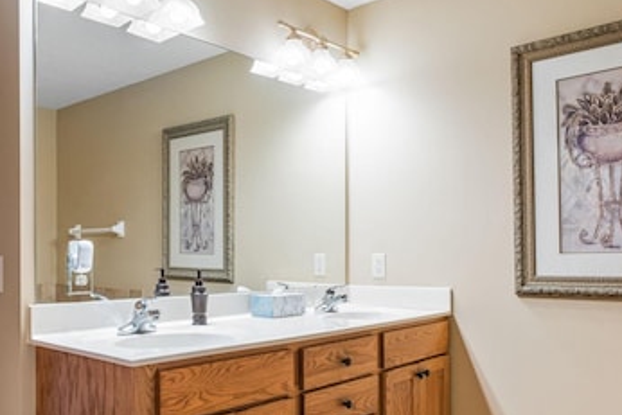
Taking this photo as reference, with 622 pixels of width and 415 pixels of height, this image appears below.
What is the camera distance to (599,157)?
8.26ft

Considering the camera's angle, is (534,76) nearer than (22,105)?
No

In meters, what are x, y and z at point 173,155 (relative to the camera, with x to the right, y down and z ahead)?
(-0.57, -0.21, 2.43)

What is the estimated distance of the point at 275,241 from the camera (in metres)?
2.82

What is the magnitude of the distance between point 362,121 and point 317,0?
0.63 metres

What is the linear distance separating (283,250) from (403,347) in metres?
0.74

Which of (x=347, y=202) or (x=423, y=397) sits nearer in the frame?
(x=423, y=397)

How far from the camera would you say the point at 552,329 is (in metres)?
2.58

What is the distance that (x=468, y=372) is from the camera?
9.06ft

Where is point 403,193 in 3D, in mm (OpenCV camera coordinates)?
(427, -61, 2980)

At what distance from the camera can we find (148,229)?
89.5 inches

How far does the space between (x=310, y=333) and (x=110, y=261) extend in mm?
773

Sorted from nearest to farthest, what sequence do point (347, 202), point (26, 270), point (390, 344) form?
point (26, 270), point (390, 344), point (347, 202)

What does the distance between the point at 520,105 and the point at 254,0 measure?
1217 mm

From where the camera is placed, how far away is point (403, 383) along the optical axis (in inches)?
95.9

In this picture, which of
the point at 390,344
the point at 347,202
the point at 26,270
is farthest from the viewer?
the point at 347,202

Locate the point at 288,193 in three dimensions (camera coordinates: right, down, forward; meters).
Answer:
(-0.12, -0.07, 2.91)

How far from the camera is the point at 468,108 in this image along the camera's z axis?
112 inches

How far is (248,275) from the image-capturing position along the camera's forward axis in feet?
8.72

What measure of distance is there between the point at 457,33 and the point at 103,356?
2198 millimetres

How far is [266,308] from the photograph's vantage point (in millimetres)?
2533

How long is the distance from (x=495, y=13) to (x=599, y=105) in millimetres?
616

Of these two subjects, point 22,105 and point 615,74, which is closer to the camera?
point 22,105
